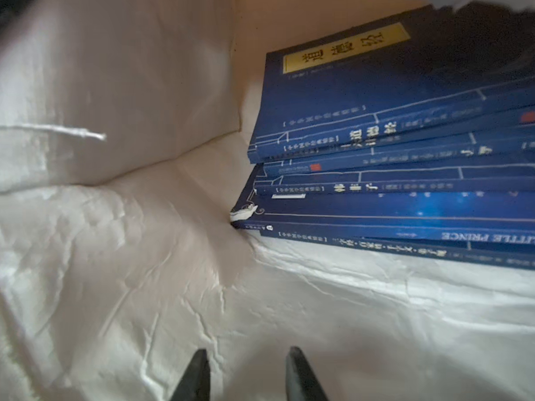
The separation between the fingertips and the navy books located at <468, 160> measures 0.13 m.
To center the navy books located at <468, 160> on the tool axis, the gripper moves 0.10 m right and 0.04 m up.
